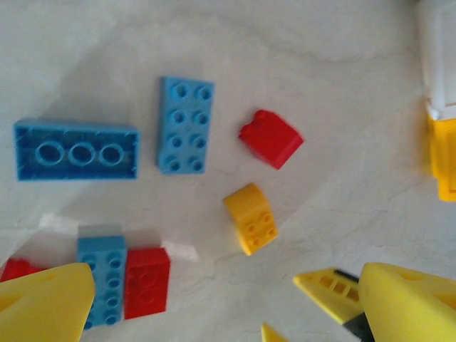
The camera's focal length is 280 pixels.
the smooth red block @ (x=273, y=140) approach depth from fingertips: 132mm
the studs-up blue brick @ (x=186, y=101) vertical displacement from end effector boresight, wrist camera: Up: 34mm
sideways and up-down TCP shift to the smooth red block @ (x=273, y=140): Right: 37mm, up: 1mm
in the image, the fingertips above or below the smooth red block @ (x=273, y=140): Below
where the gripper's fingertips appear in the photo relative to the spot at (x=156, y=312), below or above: Above
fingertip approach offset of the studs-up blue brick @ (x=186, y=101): 112mm
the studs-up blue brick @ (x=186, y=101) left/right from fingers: Left: 24mm
